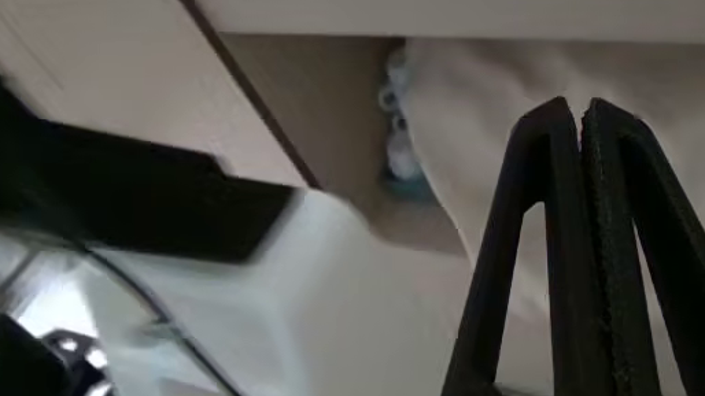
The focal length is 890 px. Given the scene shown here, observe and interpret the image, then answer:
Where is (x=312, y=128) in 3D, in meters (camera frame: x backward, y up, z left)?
(-1.232, 0.096, 0.050)

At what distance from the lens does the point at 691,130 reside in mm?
919

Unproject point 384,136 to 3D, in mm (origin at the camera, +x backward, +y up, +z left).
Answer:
(-1346, 94, -53)

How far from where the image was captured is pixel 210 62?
1.121m

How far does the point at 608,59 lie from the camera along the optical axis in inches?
39.01

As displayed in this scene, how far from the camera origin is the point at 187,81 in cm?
118.9

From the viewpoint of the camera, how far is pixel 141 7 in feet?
3.623

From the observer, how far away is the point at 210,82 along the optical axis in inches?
45.76

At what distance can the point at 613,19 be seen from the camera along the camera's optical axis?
2.372ft

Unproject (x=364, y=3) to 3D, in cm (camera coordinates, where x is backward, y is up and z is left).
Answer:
(-89.1, 19.5, -1.4)

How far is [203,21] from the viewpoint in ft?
3.540

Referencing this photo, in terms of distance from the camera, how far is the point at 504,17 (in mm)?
797
